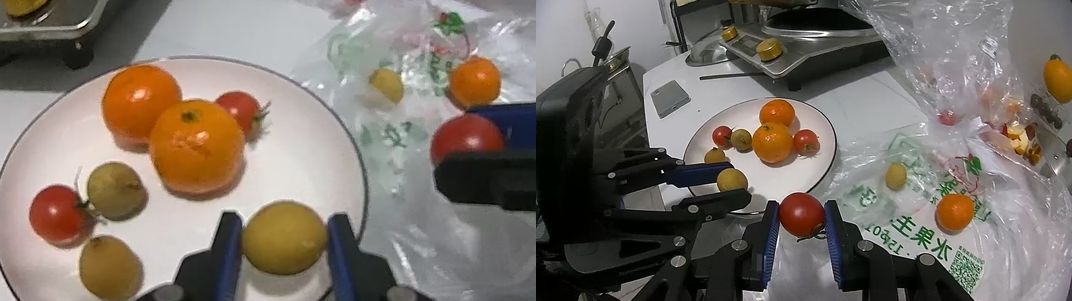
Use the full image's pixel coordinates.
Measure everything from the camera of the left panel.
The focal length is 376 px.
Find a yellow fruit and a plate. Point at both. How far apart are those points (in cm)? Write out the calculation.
Yellow fruit: at (284, 237), depth ≈ 10.9 cm
Plate: at (38, 275), depth ≈ 12.6 cm
Offset across the image ≈ 10.7 cm
Depth offset = 12.6 - 10.9 = 1.7 cm
Distance = √(offset across the image² + depth offset²) = √(10.7² + 1.7²) = 10.8 cm
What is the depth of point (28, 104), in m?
0.23
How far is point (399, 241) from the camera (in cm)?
17.2
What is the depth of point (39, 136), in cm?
17.4
